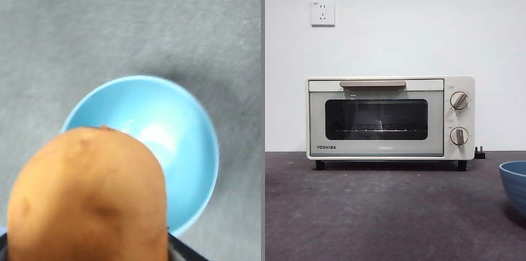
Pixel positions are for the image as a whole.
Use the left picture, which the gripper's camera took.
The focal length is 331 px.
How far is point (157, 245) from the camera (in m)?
0.101
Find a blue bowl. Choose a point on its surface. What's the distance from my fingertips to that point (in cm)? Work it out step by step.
Where the fingertips would meet: at (91, 240), depth ≈ 13.4 cm
Blue bowl: at (185, 147), depth ≈ 25.8 cm
Forward = object depth − fingertip depth = 25.8 − 13.4 = 12.4 cm
Right of the fingertips ≈ 7.3 cm
Down from the fingertips ≈ -4.8 cm
Straight-line distance = √(forward² + right² + down²) = √(12.4² + 7.3² + (-4.8)²) = 15.2 cm
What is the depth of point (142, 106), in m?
0.264
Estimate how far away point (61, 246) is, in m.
0.093
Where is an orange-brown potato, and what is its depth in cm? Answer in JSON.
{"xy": [86, 236], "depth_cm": 9.2}
